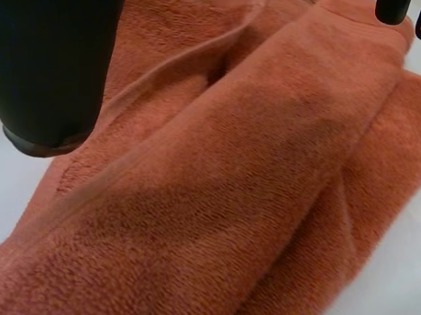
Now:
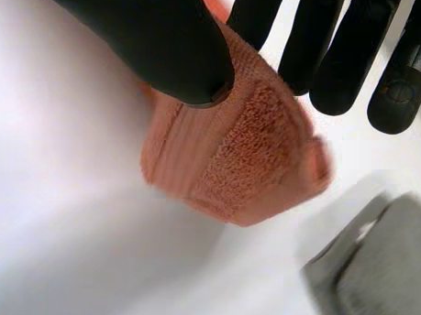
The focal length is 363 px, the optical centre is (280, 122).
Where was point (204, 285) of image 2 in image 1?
out of view
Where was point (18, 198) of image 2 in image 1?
out of view
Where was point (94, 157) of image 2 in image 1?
out of view
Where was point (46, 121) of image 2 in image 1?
out of view
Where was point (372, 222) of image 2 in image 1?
out of view
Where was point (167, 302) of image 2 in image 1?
out of view
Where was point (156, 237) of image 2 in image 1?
out of view
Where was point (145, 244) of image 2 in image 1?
out of view
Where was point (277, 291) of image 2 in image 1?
out of view
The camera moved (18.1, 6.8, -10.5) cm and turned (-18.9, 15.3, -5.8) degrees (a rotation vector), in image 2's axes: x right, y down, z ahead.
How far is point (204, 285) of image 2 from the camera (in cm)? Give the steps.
Same point in image 1: out of view, so can't triangulate
Depth by eye ≈ 31.8 cm
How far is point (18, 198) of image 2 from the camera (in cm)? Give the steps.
Same point in image 1: out of view, so can't triangulate
Depth by eye ≈ 26.4 cm
